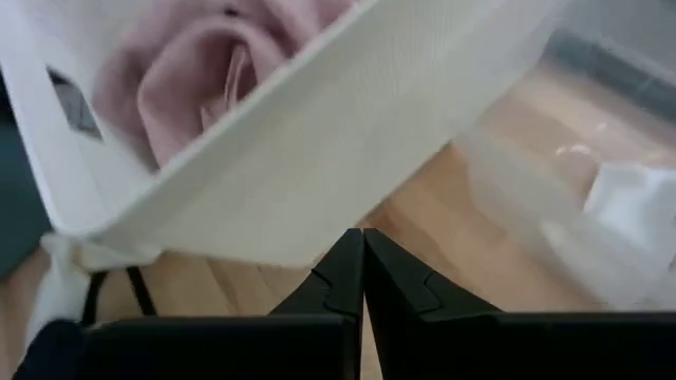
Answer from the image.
Q: Tell me the distance between the camera and point (225, 234). Tell me briefly.
A: Maybe 193 millimeters.
Q: Distance between point (111, 61) and point (267, 213) please
Tell me briefly.
A: I'd say 155 millimeters.
Q: Depth of point (567, 252) from the viewer? Tell me briefly.
A: Looks like 263 millimeters.
Q: What's the distance from my viewpoint to point (484, 52)? Tell me briefly.
A: Around 237 millimeters.
Q: Camera distance of point (407, 211)? Tell me briefly.
A: I'd estimate 313 millimeters.
Q: how far apart point (407, 211) and point (225, 234)
Tell me briefly.
A: I get 174 millimeters.
